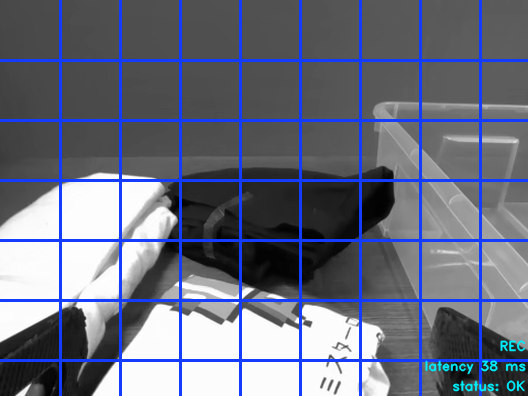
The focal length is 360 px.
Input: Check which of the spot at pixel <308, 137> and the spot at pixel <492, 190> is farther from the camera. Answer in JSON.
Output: {"estimate": "spot at pixel <308, 137>"}
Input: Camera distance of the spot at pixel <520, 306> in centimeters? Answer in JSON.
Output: {"estimate_cm": 18.6}
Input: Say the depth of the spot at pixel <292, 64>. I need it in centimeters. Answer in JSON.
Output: {"estimate_cm": 55.2}
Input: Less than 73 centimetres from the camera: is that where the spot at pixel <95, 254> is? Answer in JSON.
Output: {"estimate": true}
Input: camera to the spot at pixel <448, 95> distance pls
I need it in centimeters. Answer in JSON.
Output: {"estimate_cm": 58.0}
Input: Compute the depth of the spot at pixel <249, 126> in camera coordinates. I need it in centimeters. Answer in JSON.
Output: {"estimate_cm": 59.9}
